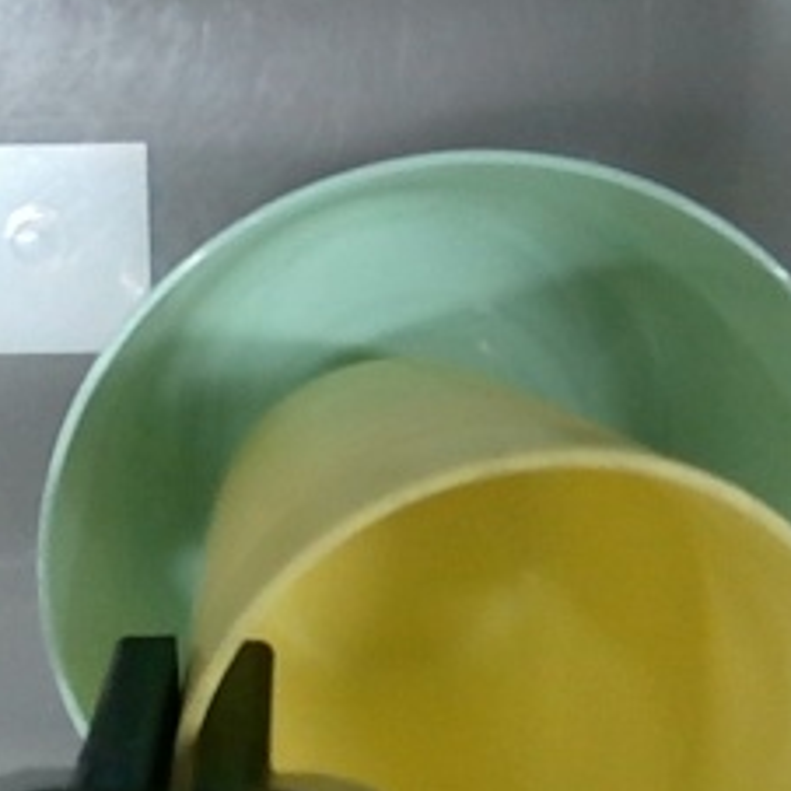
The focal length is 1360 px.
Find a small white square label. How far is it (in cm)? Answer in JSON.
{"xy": [19, 246], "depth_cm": 22.2}
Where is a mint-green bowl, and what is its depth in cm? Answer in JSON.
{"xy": [561, 278], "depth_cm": 21.7}
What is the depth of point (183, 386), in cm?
22.0
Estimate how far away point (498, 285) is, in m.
0.218
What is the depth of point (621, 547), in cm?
19.3
